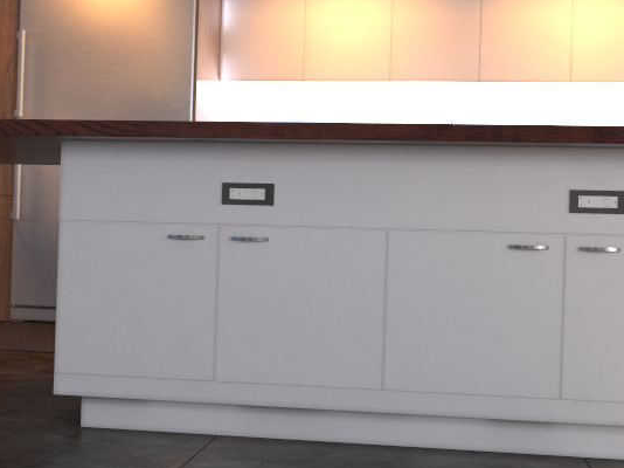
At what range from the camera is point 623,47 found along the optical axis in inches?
222

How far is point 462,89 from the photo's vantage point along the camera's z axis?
235 inches

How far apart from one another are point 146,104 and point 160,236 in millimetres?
2263

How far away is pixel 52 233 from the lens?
537 cm

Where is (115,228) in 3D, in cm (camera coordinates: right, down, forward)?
(-62, -2, 322)

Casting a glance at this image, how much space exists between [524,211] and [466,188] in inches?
7.0

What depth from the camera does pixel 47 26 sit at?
17.7 ft

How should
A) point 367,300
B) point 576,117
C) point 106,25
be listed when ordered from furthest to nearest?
1. point 576,117
2. point 106,25
3. point 367,300

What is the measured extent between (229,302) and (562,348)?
100 centimetres

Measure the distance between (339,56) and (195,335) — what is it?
299cm

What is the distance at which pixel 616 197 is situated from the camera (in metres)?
3.04

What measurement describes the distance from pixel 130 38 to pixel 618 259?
3.13m

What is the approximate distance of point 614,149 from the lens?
3049 millimetres

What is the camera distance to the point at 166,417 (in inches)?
128

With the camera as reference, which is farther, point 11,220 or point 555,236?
point 11,220

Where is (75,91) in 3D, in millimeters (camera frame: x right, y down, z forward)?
(-1237, -742, 5364)

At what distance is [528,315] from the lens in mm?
3069

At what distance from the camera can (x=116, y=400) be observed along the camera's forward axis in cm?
327

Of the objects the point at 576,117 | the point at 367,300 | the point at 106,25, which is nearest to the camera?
the point at 367,300

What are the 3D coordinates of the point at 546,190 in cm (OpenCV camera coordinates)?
(68, -13, 307)

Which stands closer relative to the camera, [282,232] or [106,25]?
[282,232]

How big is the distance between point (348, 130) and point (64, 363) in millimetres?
1152

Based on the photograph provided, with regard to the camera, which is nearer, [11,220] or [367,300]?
[367,300]
